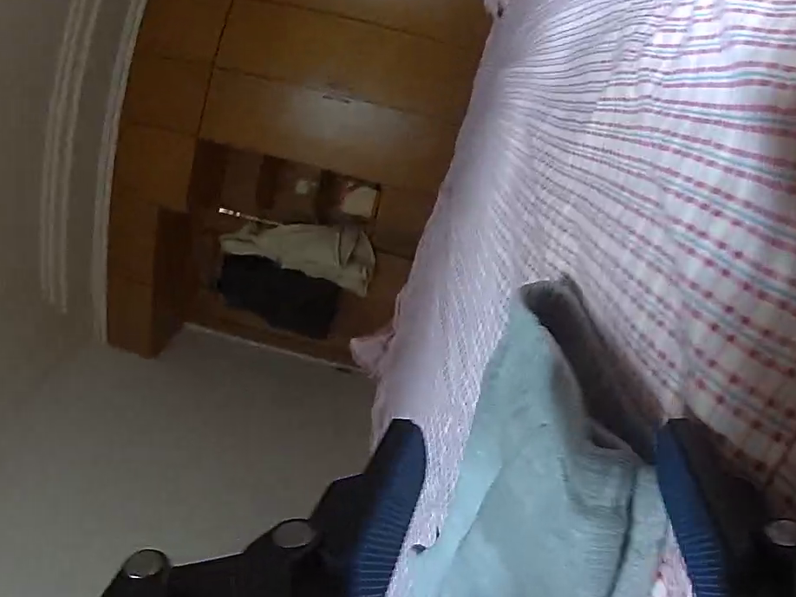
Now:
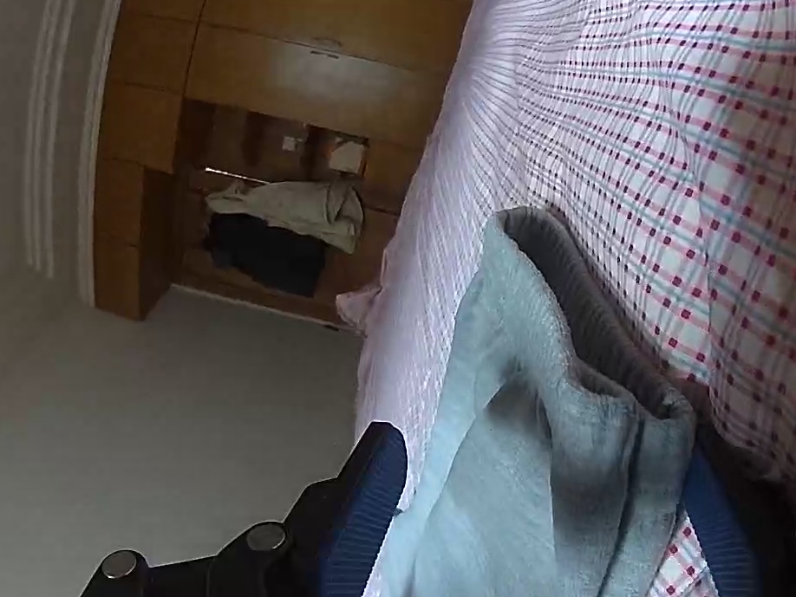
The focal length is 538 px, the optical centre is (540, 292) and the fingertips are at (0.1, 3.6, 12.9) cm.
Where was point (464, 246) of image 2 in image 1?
[484, 304]
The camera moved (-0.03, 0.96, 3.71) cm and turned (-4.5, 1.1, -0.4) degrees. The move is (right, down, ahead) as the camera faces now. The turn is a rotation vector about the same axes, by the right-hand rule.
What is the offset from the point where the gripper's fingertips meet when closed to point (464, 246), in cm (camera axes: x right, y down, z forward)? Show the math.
Same point in image 1: (484, 304)
Lens distortion: too large to triangulate
Depth ~ 38.4 cm
Right of the camera = (x - centre x) * depth / focal length = (464 - 540) * 38.4 / 538 = -5.4 cm
Down from the camera = (y - centre y) * depth / focal length = (246 - 292) * 38.4 / 538 = -3.3 cm
Offset = (right, down, depth) - fingertips = (-5.4, -3.3, 38.4) - (0.1, 3.6, 12.9) = (-5.5, -6.9, 25.5) cm
Is that point where the fingertips would close? no
